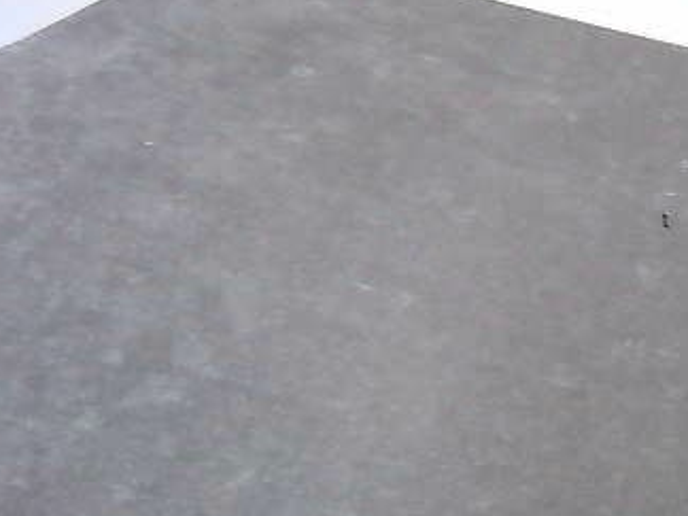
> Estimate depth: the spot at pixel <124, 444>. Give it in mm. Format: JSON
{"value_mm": 302}
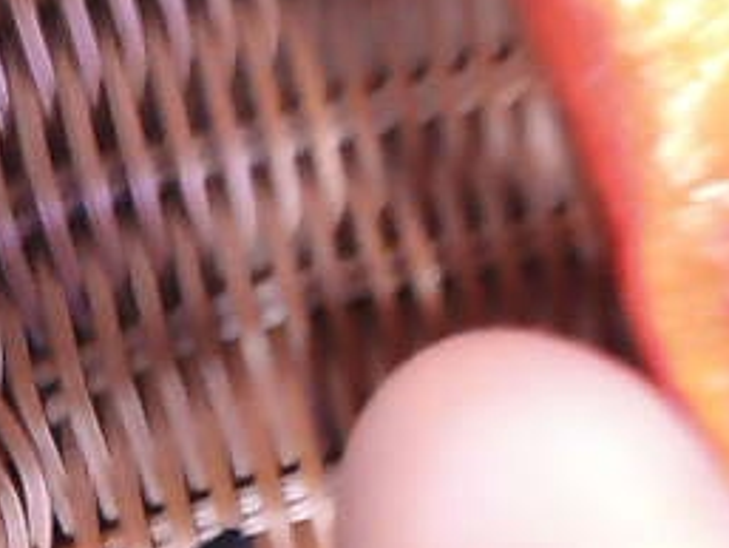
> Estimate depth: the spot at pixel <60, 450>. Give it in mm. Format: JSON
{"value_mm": 160}
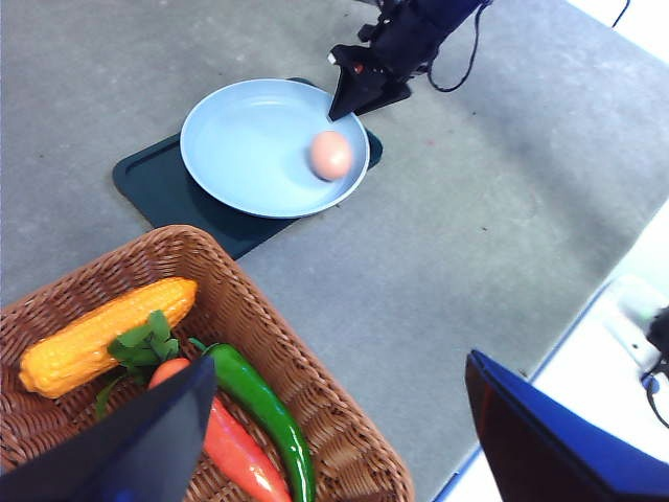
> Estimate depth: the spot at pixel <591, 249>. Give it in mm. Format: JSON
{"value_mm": 546}
